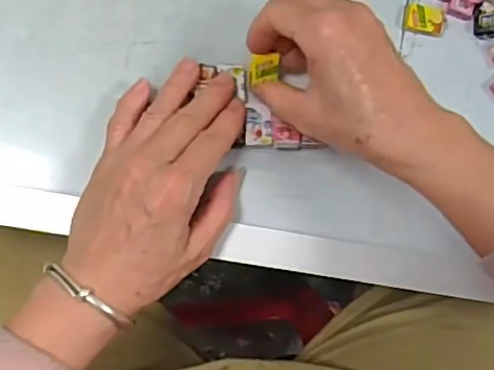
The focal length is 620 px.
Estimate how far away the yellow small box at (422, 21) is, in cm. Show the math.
Endpoints: (404, 14), (446, 22)
Actual size ≈ 2.9 cm
Size in pixels = √((446 - 404)² + (22 - 14)²) = 43 px
Distance = focal length · actual size / size in pixels = 620 · 2.9 / 43 = 41.8 cm
